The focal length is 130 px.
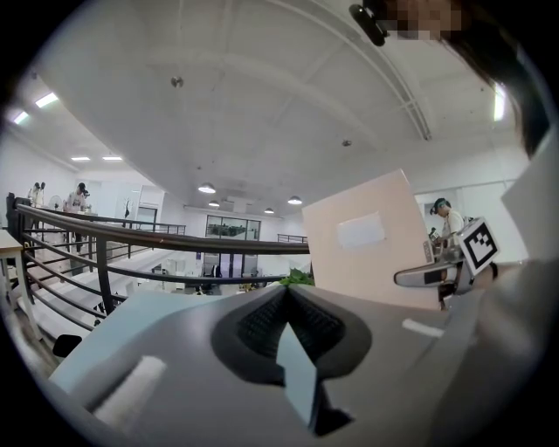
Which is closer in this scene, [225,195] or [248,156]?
[248,156]

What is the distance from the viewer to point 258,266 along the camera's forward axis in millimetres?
6852

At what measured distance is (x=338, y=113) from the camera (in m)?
2.182

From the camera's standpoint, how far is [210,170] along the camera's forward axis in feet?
13.088

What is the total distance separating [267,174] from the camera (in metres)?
4.516

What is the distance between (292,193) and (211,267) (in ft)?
17.244

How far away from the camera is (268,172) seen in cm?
443.5

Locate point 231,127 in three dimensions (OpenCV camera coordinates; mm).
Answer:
(-1223, -2222, 2624)

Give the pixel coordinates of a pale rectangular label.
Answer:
(363, 231)

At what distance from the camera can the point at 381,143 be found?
8.831 feet

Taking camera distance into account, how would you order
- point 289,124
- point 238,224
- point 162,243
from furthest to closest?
point 238,224, point 289,124, point 162,243

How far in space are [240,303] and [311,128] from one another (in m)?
3.533

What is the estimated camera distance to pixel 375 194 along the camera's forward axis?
22.6 cm

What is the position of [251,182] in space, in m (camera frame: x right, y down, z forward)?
(-1.203, -1.511, 5.002)

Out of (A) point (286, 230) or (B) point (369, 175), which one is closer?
(B) point (369, 175)

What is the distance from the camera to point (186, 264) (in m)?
4.999

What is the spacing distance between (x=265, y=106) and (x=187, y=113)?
170.3 centimetres

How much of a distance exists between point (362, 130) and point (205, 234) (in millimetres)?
6961
